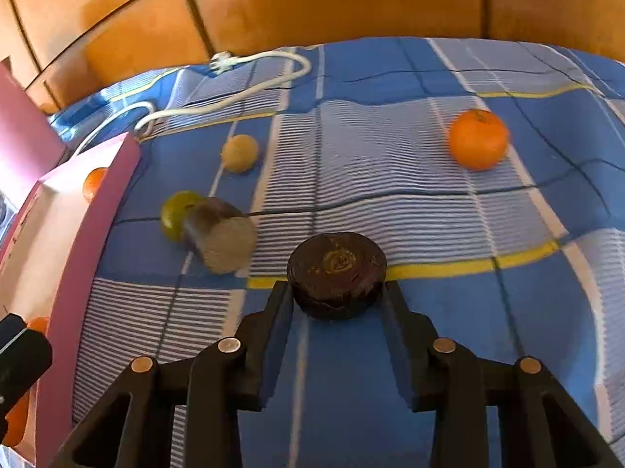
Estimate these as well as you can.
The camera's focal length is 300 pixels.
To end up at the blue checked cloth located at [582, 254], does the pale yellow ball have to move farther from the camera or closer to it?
Closer
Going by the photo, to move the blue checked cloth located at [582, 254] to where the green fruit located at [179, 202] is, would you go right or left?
Left
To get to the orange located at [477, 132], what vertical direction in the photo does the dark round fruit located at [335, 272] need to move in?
Up
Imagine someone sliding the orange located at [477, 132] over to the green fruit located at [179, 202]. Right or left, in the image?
Left
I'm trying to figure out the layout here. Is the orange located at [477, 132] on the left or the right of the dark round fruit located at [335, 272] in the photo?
Right
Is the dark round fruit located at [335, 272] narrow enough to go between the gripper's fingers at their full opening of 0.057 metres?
Yes
